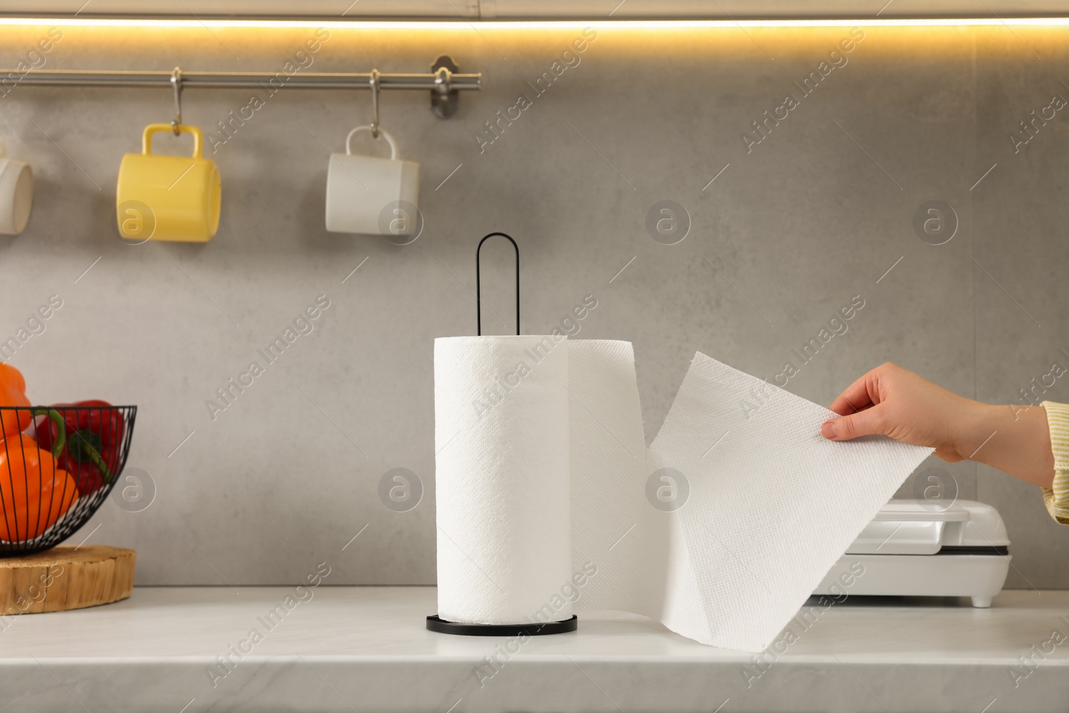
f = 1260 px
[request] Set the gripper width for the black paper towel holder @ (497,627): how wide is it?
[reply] 0.110 m
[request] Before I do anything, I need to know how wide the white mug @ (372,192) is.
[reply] 0.093 m
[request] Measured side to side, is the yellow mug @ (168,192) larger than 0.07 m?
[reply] yes
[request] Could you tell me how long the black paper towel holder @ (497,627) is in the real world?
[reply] 0.299 m
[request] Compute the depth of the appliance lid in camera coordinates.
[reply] 1.066 m
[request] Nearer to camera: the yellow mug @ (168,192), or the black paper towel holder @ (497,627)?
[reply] the black paper towel holder
